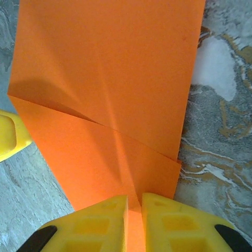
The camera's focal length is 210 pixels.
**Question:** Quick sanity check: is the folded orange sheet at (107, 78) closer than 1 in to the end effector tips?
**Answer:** no

